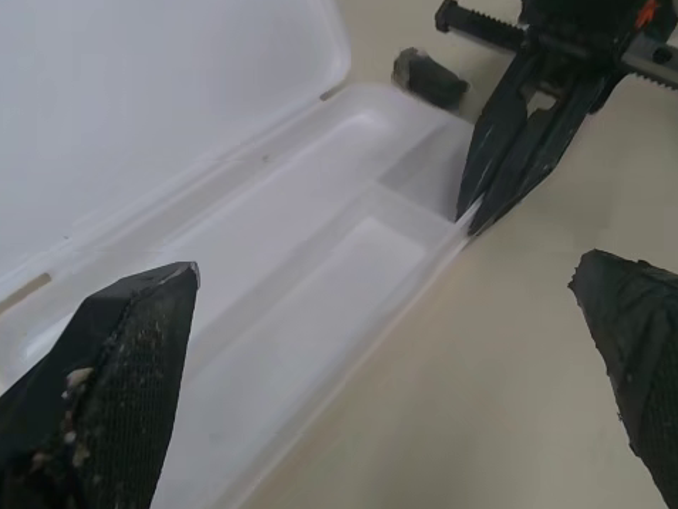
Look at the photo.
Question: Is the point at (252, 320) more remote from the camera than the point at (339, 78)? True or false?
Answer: False

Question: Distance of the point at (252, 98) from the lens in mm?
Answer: 275

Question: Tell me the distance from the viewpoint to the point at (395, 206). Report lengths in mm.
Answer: 242

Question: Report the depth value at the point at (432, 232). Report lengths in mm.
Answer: 236

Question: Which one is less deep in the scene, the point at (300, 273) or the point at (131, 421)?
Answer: point at (131, 421)

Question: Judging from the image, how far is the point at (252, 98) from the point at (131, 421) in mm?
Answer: 227

